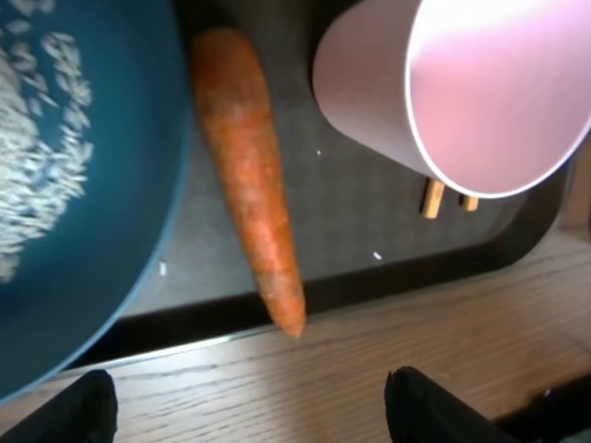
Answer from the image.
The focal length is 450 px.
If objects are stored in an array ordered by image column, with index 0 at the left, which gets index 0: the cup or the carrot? the carrot
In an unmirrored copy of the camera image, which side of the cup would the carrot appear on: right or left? left
